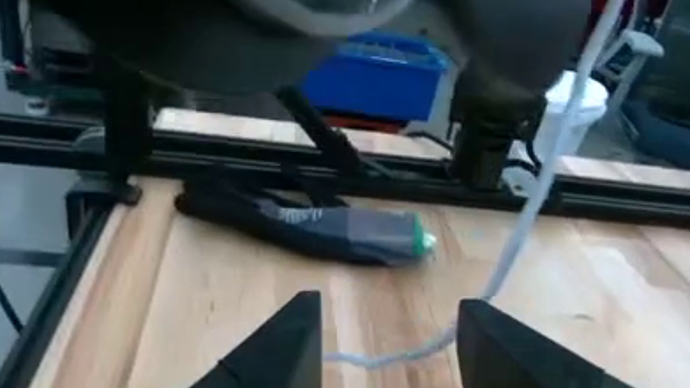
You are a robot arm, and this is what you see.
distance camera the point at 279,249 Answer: 48.3cm
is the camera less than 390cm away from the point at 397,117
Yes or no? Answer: yes
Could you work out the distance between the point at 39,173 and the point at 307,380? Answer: 216.1cm
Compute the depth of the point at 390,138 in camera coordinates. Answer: 72.9cm
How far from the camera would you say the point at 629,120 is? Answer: 207.5cm
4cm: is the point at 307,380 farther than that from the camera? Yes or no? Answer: yes
